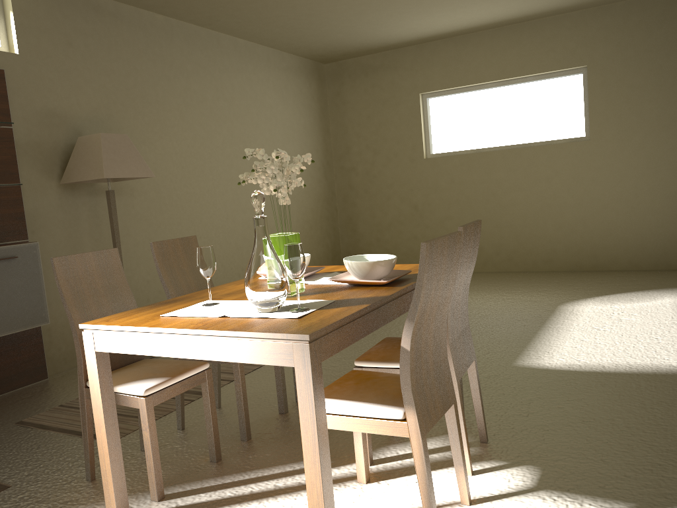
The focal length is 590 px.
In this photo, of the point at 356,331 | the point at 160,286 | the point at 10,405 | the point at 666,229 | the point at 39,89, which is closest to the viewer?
the point at 356,331

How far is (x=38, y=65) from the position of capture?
442cm

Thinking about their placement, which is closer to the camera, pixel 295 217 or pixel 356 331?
pixel 356 331

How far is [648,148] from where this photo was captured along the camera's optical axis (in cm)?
650

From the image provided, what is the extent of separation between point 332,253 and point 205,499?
6028mm

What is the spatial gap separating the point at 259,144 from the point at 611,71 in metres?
4.07

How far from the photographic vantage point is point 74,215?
465 centimetres

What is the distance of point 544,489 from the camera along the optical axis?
224 centimetres

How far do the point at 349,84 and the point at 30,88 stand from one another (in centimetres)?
461

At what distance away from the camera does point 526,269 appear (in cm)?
731

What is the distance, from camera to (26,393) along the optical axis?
4047mm

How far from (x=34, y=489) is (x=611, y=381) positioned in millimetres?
2991

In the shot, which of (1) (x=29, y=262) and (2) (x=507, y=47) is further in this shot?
(2) (x=507, y=47)

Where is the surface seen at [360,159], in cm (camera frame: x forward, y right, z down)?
(819, 31, -132)

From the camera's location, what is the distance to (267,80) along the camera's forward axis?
7021mm

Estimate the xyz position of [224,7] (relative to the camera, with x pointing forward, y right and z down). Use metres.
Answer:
(5.48, -1.07, -2.30)

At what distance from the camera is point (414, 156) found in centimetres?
781

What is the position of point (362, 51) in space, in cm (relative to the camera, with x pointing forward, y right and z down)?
(768, 32, -265)

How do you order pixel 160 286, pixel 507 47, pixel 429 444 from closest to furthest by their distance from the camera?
pixel 429 444 < pixel 160 286 < pixel 507 47

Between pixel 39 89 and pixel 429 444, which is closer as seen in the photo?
pixel 429 444

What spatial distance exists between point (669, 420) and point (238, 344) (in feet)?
6.98

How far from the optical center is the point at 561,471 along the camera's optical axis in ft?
7.72

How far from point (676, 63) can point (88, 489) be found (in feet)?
22.1
